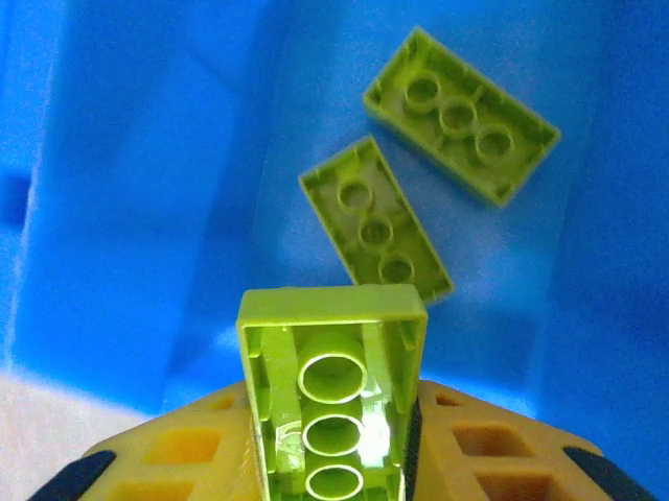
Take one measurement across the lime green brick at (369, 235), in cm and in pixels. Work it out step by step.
Actual size ≈ 3.2 cm
Endpoints: (338, 253), (413, 212)
Apparent size = sqrt((413 - 338)^2 + (253 - 212)^2) = 85 px
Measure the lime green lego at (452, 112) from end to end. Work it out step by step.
Actual size ≈ 6.4 cm
Endpoints: (388, 65), (531, 172)
Apparent size = sqrt((531 - 388)^2 + (172 - 65)^2) = 179 px
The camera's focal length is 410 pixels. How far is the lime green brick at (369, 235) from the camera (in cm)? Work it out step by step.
Distance from the camera = focal length * actual size / apparent size = 410 * 3.2 / 85 = 15.4 cm
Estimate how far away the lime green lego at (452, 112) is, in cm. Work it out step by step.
Distance from the camera = focal length * actual size / apparent size = 410 * 6.4 / 179 = 14.7 cm
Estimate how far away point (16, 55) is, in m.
0.07
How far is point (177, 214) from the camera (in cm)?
12.2
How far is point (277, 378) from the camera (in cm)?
7.9
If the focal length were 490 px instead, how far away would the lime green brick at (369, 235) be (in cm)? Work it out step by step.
Distance from the camera = focal length * actual size / apparent size = 490 * 3.2 / 85 = 18.4 cm
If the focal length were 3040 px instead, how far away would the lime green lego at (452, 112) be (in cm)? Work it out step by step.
Distance from the camera = focal length * actual size / apparent size = 3040 * 6.4 / 179 = 108.7 cm
